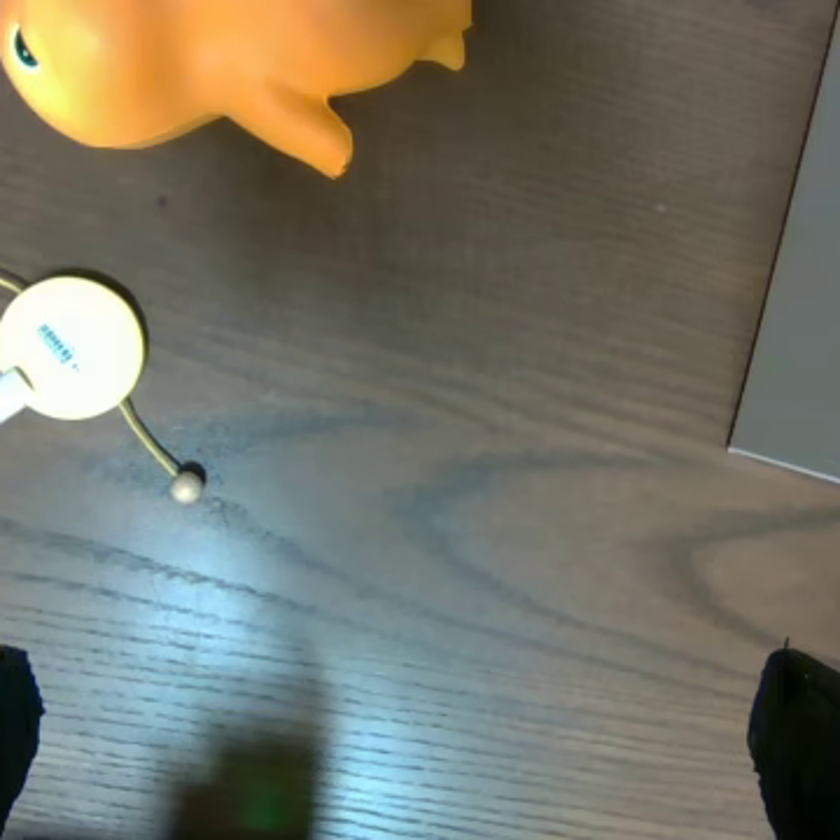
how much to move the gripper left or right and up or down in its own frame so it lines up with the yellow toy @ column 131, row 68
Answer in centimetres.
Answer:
left: 7.0; up: 6.8
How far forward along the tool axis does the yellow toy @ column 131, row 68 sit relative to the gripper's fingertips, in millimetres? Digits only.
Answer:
161
